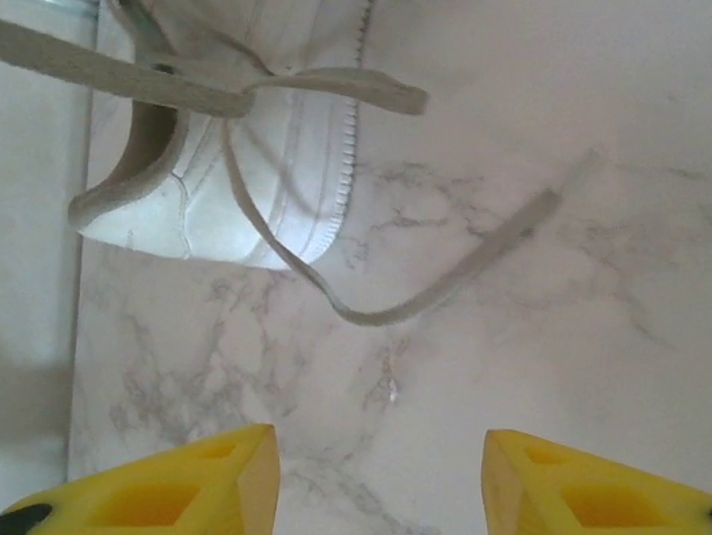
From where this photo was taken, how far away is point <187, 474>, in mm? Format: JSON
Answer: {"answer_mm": 75}
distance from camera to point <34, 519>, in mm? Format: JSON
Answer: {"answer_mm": 65}
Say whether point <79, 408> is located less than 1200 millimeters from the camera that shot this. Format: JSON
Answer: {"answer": true}
